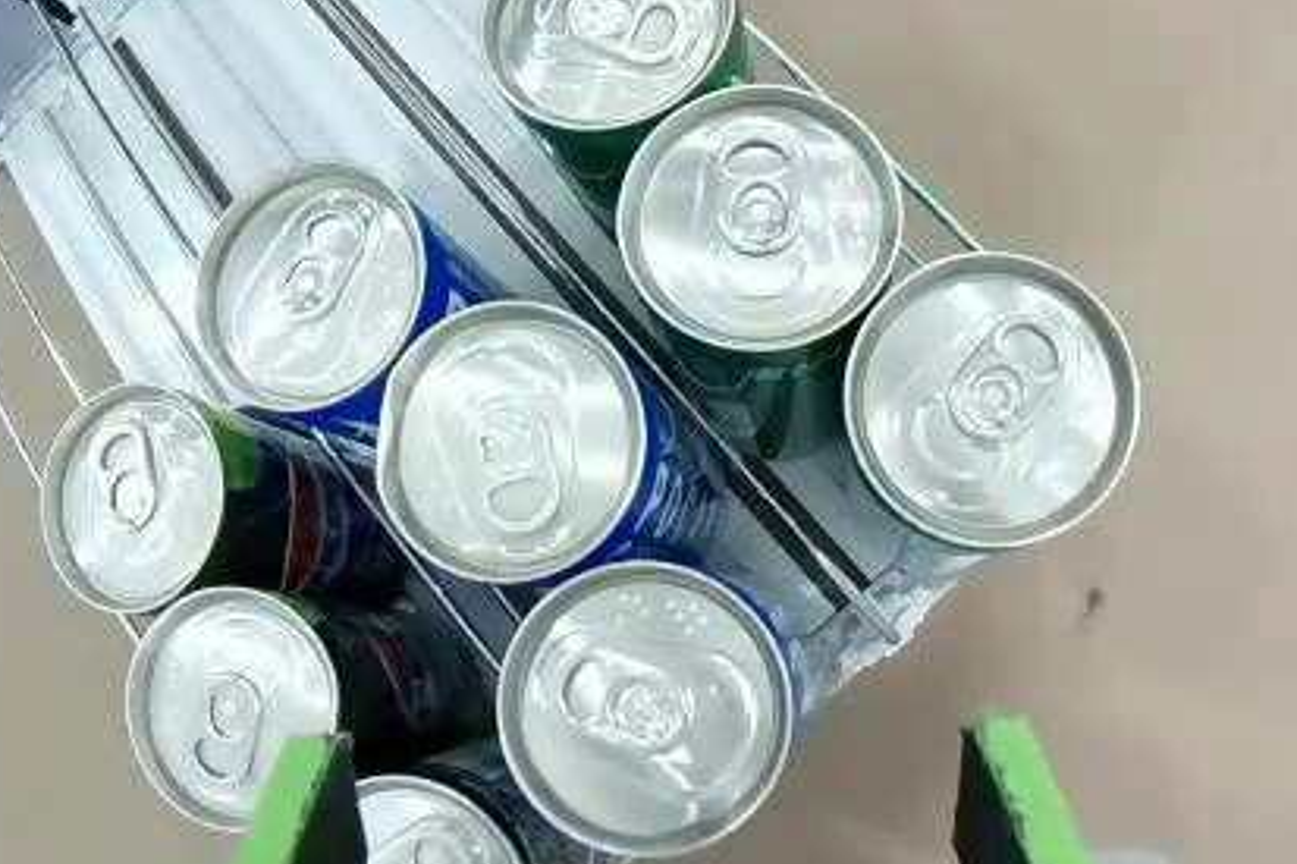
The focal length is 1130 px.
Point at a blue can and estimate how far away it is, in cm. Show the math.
Position in the image: (325, 274)
Edge pixels: (245, 397), (406, 200)
Size in the image = √((406 - 245)² + (397 - 200)²) = 254 px
Physical size ≈ 5.0 cm
Depth = focal length · physical size / size in the image = 1130 · 5.0 / 254 = 22.2 cm
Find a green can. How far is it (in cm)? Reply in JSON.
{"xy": [610, 17], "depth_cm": 21.7}
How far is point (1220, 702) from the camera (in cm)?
30.4
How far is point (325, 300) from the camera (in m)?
0.215
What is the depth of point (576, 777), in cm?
19.0
